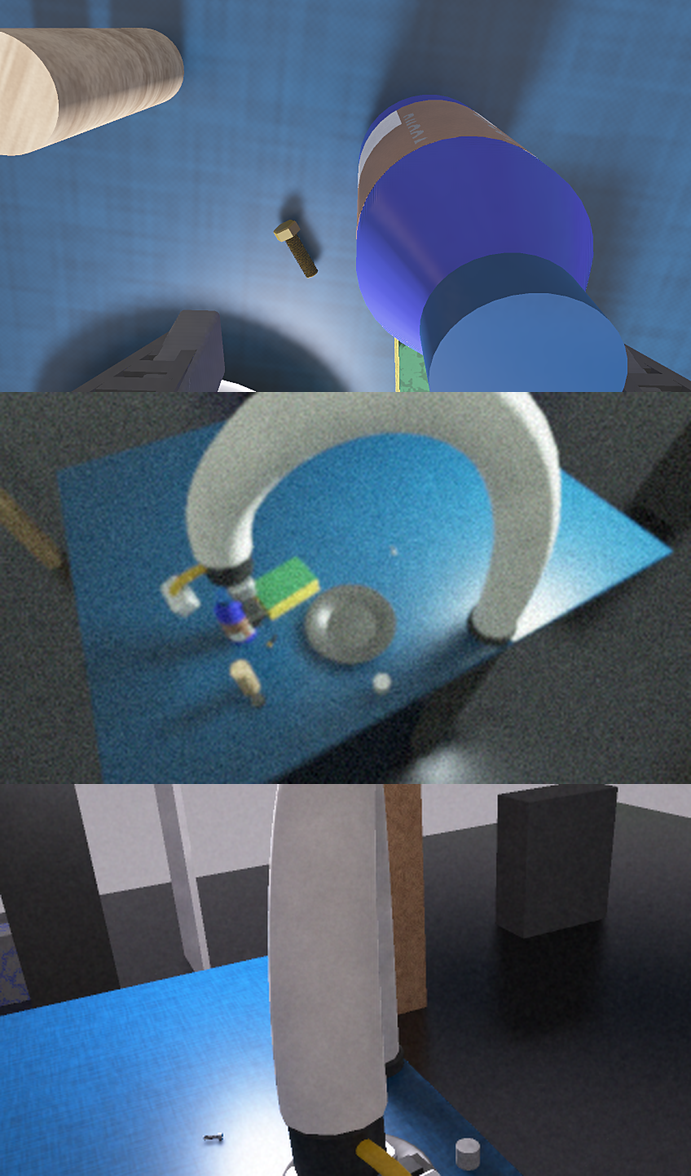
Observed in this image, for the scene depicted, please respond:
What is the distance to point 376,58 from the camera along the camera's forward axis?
7.00 inches

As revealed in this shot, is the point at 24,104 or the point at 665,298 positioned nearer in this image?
the point at 24,104

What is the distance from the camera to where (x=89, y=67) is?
120 mm

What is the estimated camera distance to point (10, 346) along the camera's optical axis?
227mm

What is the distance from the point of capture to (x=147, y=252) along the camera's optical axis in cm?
20.8

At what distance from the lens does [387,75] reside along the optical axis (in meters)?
0.18

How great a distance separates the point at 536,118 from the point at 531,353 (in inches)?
5.18

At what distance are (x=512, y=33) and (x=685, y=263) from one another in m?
0.12

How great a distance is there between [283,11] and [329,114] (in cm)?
4.1

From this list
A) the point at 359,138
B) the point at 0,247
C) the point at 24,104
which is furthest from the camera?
the point at 0,247

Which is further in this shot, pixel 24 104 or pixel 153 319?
pixel 153 319

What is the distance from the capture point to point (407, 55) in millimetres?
177

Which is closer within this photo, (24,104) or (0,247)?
(24,104)

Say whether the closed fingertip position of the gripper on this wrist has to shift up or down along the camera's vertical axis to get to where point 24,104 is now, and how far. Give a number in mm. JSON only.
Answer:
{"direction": "up", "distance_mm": 56}

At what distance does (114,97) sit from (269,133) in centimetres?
6.6

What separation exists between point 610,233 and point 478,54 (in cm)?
9.4

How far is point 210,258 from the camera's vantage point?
20.8 cm

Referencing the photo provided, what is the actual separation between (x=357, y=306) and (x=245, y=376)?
66 millimetres

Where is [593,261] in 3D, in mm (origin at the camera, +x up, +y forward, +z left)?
(-28, 202, -106)

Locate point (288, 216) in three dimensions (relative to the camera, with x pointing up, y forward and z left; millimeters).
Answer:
(-8, 200, 24)

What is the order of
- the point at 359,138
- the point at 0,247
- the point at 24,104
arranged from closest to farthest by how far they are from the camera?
the point at 24,104, the point at 359,138, the point at 0,247

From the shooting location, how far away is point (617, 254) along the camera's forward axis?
0.659 ft

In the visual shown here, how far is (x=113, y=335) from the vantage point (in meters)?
0.22

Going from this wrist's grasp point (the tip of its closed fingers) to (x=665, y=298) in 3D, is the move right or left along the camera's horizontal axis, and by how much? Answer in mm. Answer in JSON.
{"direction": "right", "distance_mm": 128}

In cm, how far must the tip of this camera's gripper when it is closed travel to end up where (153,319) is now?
14.8

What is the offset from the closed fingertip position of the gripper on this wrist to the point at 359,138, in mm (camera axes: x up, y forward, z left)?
(58, 76, 5)

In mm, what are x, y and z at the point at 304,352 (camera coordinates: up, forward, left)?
(-73, 223, 19)
